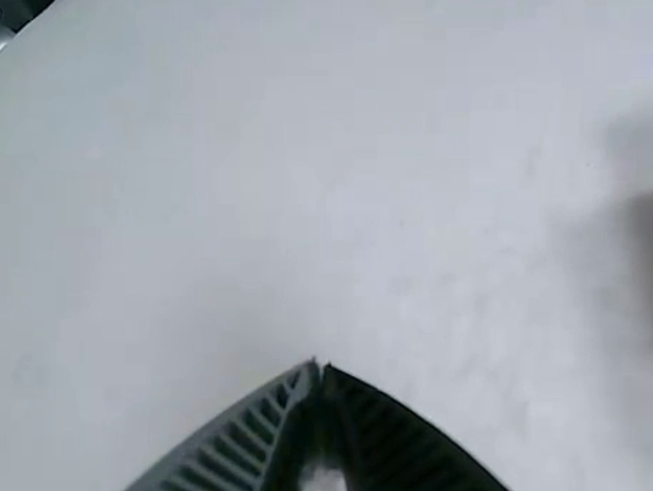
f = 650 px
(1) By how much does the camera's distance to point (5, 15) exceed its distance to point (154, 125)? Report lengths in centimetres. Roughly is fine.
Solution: 7 cm
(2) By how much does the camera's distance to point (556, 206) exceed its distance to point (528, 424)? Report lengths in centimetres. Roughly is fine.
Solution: 3 cm
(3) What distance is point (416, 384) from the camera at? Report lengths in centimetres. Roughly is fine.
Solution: 19 cm
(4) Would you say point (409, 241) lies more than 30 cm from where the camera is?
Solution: no
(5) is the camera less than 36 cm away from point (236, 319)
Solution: yes
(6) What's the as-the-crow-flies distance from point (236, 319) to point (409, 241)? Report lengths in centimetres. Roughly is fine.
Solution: 6 cm
